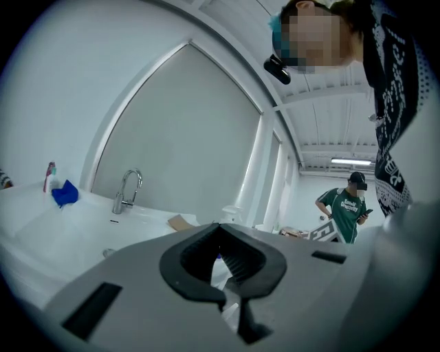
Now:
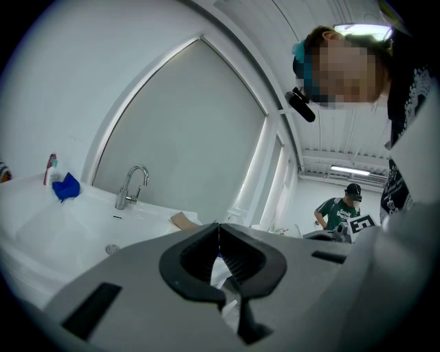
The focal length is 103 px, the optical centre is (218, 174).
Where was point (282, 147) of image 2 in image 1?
[280, 144]
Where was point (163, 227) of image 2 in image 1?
[160, 229]
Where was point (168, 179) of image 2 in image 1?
[165, 182]
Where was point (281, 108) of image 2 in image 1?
[275, 105]
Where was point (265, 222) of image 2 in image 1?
[269, 221]
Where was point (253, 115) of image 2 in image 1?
[248, 115]
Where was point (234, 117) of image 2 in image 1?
[228, 117]
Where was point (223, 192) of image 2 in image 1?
[223, 192]
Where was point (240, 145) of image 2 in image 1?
[236, 144]
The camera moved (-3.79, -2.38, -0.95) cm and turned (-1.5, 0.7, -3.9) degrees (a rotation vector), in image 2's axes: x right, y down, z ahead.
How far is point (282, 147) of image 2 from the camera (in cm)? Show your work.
In image 1: (280, 144)
Lens distortion: too large to triangulate
Depth ≈ 234.4 cm
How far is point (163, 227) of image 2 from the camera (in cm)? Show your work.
In image 1: (160, 229)
Lens distortion: too large to triangulate
Depth ≈ 48.9 cm
